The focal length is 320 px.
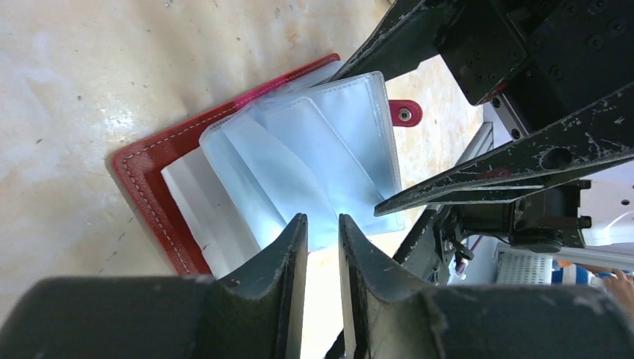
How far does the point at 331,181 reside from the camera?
0.153m

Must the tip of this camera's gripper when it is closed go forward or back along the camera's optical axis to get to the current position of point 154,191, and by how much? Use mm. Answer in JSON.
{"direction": "back", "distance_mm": 24}

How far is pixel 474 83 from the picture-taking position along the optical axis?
0.569 feet

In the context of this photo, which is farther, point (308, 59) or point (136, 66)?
point (308, 59)

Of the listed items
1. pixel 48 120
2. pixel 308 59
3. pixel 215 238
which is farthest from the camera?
pixel 308 59

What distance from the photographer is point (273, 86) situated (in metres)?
0.175

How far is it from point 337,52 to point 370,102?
0.092 meters

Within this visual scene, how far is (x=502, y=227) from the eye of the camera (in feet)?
1.373

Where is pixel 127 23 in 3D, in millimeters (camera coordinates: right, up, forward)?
(-72, 57, 117)

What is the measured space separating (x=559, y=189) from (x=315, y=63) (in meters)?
0.340

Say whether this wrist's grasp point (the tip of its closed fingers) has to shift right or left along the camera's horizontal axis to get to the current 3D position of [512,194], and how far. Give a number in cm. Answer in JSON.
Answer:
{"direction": "right", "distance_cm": 9.5}

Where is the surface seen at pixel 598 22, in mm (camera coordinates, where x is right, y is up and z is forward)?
(96, 55, 111)

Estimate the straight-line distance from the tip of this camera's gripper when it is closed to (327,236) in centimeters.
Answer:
1.2

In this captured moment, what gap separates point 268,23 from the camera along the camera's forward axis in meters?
0.173

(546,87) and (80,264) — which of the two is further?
(546,87)

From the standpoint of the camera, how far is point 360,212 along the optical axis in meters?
0.166

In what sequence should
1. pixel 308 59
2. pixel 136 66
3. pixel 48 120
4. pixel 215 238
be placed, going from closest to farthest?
1. pixel 48 120
2. pixel 136 66
3. pixel 215 238
4. pixel 308 59

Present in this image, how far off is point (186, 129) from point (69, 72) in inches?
1.68

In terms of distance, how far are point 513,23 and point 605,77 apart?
0.147 feet

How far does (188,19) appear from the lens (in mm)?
136

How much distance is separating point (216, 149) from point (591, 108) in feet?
0.450

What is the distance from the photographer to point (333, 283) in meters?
0.232

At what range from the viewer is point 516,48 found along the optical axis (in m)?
0.142

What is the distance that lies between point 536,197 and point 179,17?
0.413 meters

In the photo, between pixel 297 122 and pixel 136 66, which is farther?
pixel 297 122

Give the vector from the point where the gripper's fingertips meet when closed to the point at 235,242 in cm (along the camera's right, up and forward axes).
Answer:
(-4.1, -1.0, 0.2)

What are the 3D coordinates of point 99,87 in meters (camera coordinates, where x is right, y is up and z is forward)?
(-0.077, 0.032, 0.111)
